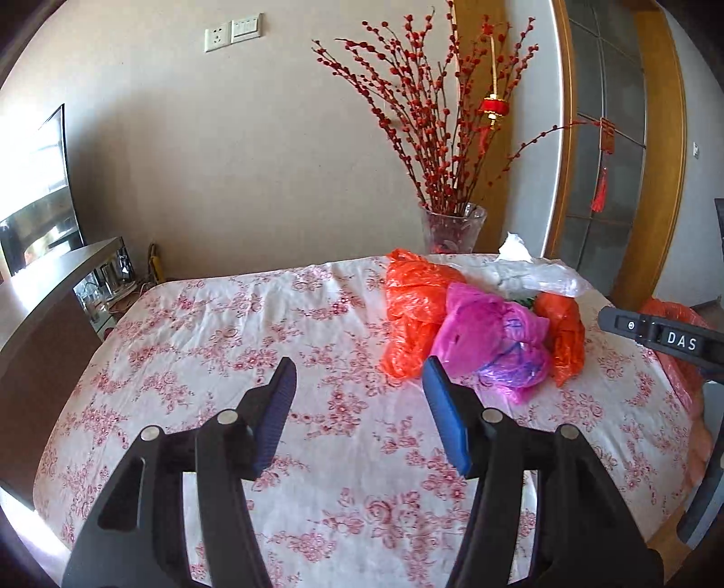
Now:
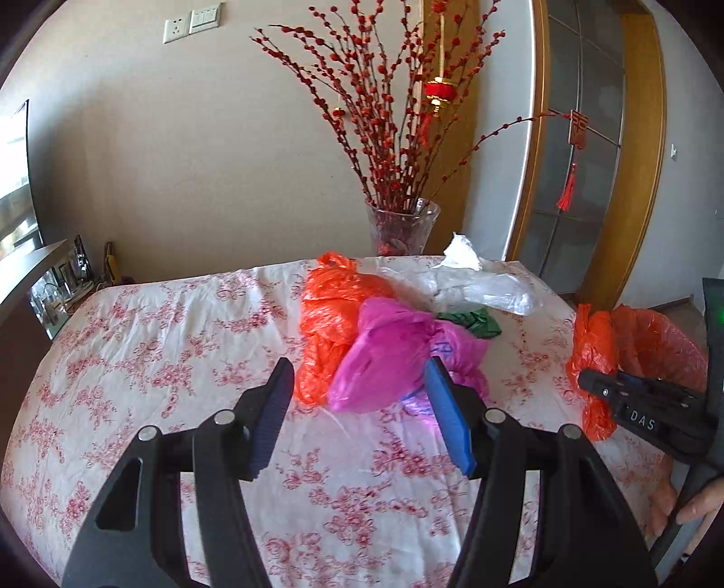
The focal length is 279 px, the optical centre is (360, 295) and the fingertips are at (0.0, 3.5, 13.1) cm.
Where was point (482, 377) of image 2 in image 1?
[545, 350]
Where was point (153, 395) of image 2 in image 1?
[237, 378]
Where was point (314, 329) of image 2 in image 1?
[402, 311]
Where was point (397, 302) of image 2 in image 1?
[472, 287]
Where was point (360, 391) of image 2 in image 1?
[454, 359]
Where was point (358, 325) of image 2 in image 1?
[445, 306]
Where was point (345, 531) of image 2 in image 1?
[441, 487]
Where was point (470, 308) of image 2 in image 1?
[527, 295]
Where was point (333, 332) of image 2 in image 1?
[421, 313]
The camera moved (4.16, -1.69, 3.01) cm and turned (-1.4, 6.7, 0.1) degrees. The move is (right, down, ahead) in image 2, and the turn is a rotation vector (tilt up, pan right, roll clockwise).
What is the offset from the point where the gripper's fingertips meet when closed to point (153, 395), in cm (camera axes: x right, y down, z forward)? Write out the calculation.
In image 1: (237, 378)
Lens distortion: too large to triangulate
Depth ≈ 17.2 cm
Right of the camera ≈ -17.1 cm
Down from the camera ≈ 8.3 cm
From the fingertips = (right, down, depth) − fingertips = (-17.1, 8.3, 17.2) − (0.0, 3.5, 13.1) = (-17.1, 4.8, 4.1) cm
Between the fingers? no
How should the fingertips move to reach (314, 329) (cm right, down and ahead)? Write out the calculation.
In image 1: (402, 311)
Lens distortion: small
With the camera's turn undone = (402, 311) rotated by (1.4, -6.7, -0.1) degrees = (369, 304)
Disparity in x = 369 − 314 = 55 px
Pixels from centre = 369 − 360 = 9 px
Depth = (focal length × move right − pixels from centre × move ahead) / disparity = (279 × 4.16 − 9 × 3.01) / 55 = (1160.64 − 27.09) / 55 = 1133.55 / 55 = 20.6 cm
Right of the camera = (x − centre x) × depth / focal length = (314 − 360) × 20.6 / 279 = -3.4 cm
Down from the camera = (y − centre y) × depth / focal length = (329 − 295) × 20.6 / 279 = 2.5 cm
From the fingertips = (right, down, depth) − fingertips = (-3.4, 2.5, 20.6) − (0.0, 3.5, 13.1) = (-3.4, -1.0, 7.5) cm
Between the fingers? no
